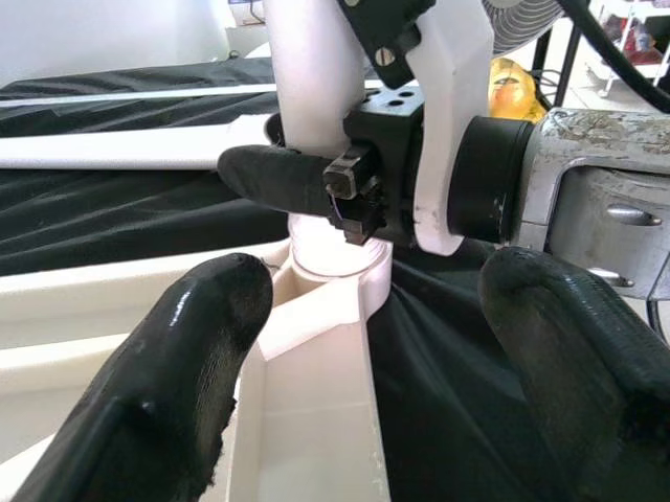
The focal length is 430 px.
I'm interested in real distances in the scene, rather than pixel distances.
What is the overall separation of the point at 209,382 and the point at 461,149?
0.102 metres

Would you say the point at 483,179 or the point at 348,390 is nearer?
the point at 483,179

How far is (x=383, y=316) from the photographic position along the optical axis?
264 mm

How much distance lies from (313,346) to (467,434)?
89 millimetres

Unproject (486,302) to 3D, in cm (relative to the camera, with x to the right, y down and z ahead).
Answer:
(3.5, 1.2, 10.1)

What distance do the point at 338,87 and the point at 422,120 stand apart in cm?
3.5

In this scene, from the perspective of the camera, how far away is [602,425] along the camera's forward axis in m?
0.060

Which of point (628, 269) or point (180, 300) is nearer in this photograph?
point (180, 300)

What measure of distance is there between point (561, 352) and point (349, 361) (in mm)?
164

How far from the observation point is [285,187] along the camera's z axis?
168 millimetres

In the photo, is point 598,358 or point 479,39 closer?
point 598,358

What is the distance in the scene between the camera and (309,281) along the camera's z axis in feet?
0.798

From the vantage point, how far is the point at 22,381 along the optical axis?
0.227 metres

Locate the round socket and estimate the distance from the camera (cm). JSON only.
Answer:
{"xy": [335, 274], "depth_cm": 23.4}

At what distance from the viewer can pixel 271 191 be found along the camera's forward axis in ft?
0.574

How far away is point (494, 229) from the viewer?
133 millimetres

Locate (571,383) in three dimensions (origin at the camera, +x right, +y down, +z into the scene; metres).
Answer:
(0.036, 0.020, 0.066)

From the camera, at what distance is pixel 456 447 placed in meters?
0.197
